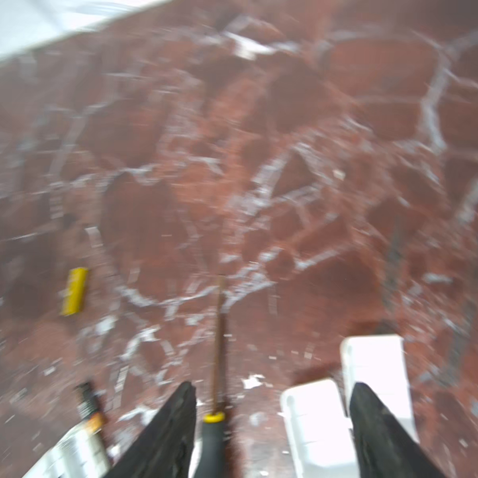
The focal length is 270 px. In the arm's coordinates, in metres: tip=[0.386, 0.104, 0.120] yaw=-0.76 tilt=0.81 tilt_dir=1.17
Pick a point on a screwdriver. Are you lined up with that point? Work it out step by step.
Screwdriver: at (217, 447)
Going straight down, the gripper lands at: (319, 358)
Offset right in the image ≈ -0.071 m
Offset up in the image ≈ -0.054 m
Image right, in the arm's axes = (cos(yaw), sin(yaw)) = (cos(-0.76), sin(-0.76)) = (0.725, -0.689)
Image up, in the arm's axes = (-sin(yaw), cos(yaw)) = (0.689, 0.725)
Move = offset right × image right + offset up × image up = -0.071 × (0.725, -0.689) + (-0.054) × (0.689, 0.725) = (-0.089, 0.010) m
Goal = tip + move = (0.386, 0.104) + (-0.089, 0.010) = (0.297, 0.114) m
Distance to move = √((-0.089)² + 0.010²) = 0.090 m
Lined up (within 0.02 m)? 0.090 ≥ 0.02, so no
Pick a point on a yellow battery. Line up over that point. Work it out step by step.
Yellow battery: at (76, 279)
Going straight down, the gripper lands at: (319, 358)
Offset right in the image ≈ -0.240 m
Offset up in the image ≈ 0.064 m
Image right, in the arm's axes = (cos(yaw), sin(yaw)) = (cos(-0.76), sin(-0.76)) = (0.725, -0.689)
Image up, in the arm's axes = (-sin(yaw), cos(yaw)) = (0.689, 0.725)
Move = offset right × image right + offset up × image up = -0.240 × (0.725, -0.689) + 0.064 × (0.689, 0.725) = (-0.130, 0.212) m
Goal = tip + move = (0.386, 0.104) + (-0.130, 0.212) = (0.256, 0.316) m
Distance to move = √((-0.130)² + 0.212²) = 0.249 m
Lined up before the move (within 0.02 m)? 0.249 ≥ 0.02, so no
